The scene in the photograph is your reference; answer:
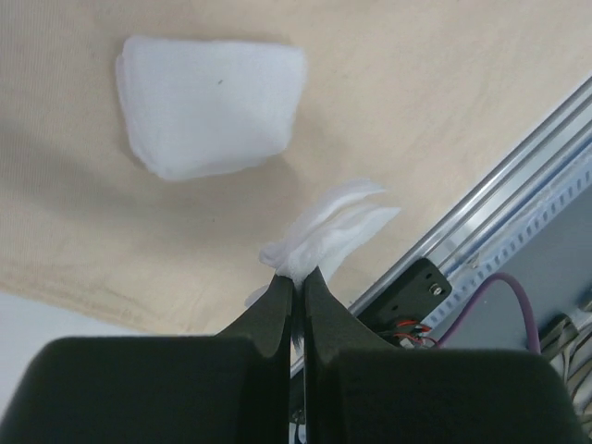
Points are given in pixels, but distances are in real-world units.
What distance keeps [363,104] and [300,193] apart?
60 mm

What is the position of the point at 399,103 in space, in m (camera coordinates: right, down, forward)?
(0.055, -0.069, 0.205)

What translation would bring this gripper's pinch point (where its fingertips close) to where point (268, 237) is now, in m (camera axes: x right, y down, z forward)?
(-0.019, -0.013, 0.067)

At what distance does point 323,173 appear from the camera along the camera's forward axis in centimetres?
20.8

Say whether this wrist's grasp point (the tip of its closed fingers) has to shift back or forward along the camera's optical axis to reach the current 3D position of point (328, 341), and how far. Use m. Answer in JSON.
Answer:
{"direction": "back", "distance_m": 0.075}

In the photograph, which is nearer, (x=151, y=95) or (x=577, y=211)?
(x=151, y=95)

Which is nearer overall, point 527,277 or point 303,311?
point 303,311

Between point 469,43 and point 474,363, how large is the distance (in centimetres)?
22.1

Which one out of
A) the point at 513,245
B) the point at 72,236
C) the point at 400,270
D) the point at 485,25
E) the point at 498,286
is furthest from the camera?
the point at 498,286

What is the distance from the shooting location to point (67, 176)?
147mm

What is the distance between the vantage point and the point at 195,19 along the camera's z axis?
138 millimetres

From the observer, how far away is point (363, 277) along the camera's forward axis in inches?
11.12

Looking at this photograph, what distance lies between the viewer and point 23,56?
121 mm

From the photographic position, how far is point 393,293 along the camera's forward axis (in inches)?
12.12

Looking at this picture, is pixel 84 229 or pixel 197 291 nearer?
pixel 84 229

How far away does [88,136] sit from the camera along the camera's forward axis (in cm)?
14.3

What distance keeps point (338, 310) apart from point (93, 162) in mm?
120

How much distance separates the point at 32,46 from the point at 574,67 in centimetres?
32.2

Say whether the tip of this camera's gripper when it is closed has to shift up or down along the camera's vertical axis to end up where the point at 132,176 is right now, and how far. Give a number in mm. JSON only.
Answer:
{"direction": "up", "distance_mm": 42}

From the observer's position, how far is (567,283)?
0.496m

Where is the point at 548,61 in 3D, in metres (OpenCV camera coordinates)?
(0.167, -0.111, 0.242)

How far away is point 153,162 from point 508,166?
0.267 meters

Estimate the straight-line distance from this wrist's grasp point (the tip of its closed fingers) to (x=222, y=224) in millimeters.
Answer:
66

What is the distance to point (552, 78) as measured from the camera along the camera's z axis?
0.253 meters

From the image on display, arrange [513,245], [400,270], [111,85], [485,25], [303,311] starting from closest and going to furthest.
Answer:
[303,311] → [111,85] → [485,25] → [400,270] → [513,245]

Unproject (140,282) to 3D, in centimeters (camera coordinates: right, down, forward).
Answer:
(-8.7, 3.1, 19.2)

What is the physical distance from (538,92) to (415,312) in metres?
0.208
